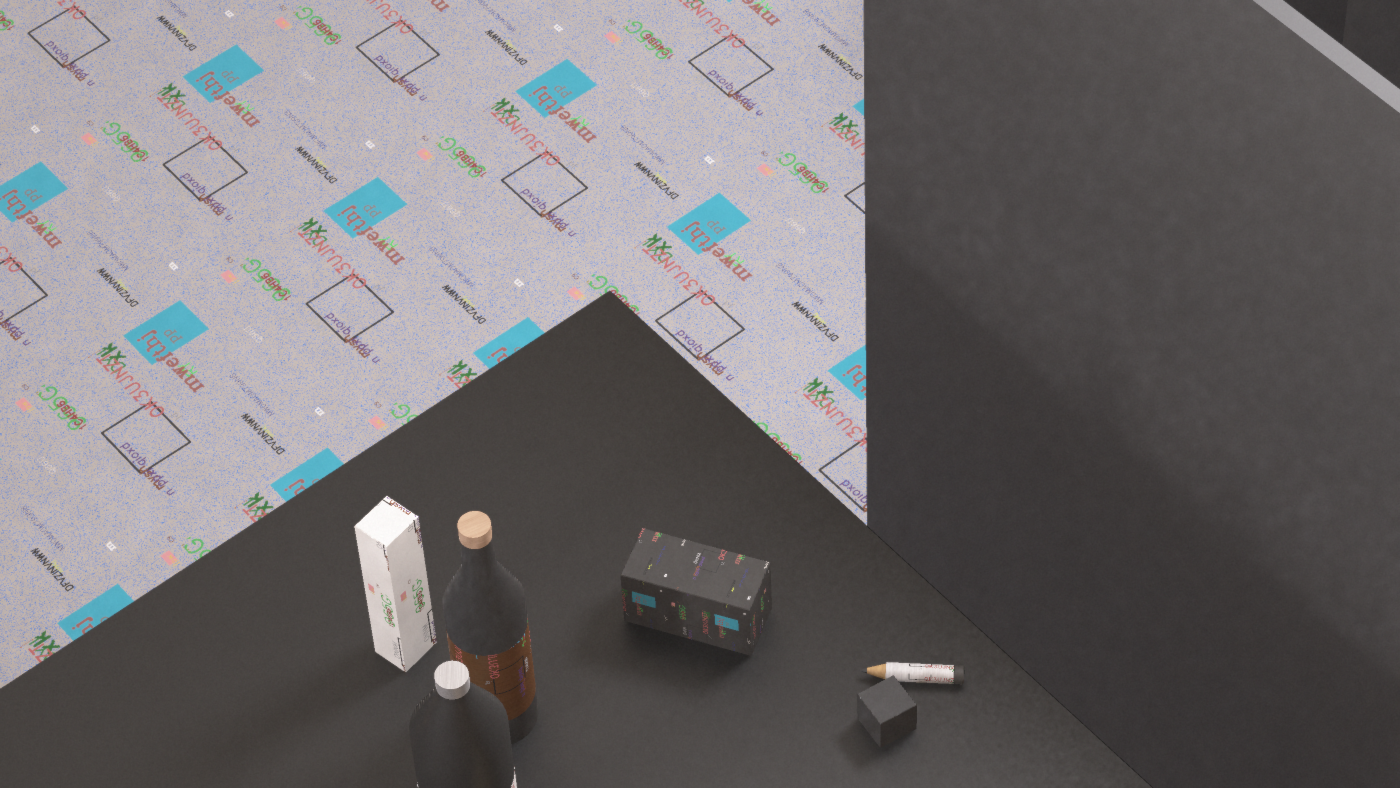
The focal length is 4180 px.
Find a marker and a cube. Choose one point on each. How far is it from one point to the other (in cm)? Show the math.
Marker: at (919, 672), depth ≈ 397.7 cm
Cube: at (886, 711), depth ≈ 392.1 cm
Gap in the image plane ≈ 4.7 cm
Depth gap = 397.7 − 392.1 = 5.6 cm
Total distance = √(gap in the image plane² + depth gap²) = √(4.7² + 5.6²) = 7.3 cm
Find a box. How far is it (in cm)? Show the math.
Pixel: (696, 591)
Opposite edges: (622, 571), (770, 611)
Size in the image = √((770 − 622)² + (611 − 571)²) = 153 px
True size ≈ 14.7 cm
Distance = focal length × true size / size in the image = 4180 × 14.7 / 153 = 401.6 cm
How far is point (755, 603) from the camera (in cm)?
397.4
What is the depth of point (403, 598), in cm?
393.7
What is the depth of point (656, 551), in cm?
400.3
